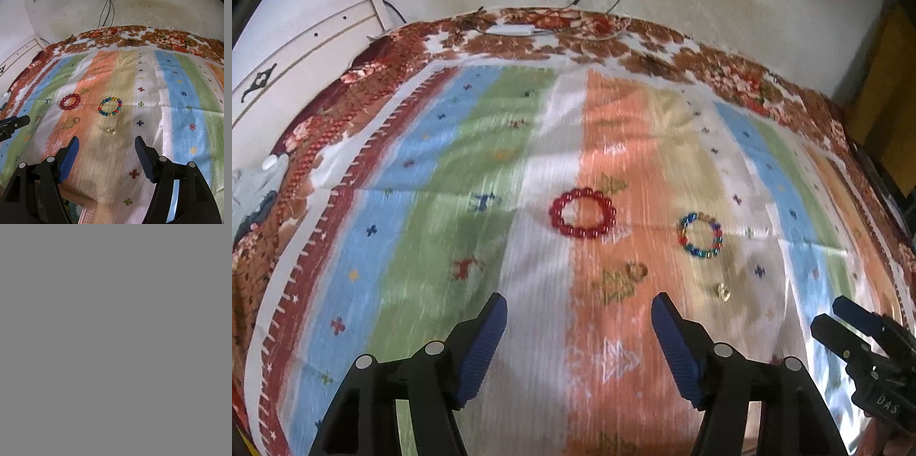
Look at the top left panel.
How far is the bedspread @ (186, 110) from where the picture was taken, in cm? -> 23.6 cm
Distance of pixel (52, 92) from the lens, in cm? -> 37.8 cm
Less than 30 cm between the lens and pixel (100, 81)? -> No
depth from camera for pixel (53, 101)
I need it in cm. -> 34.3 cm
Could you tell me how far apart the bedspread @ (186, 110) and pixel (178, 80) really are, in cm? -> 13.1 cm
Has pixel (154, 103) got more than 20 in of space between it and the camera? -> No
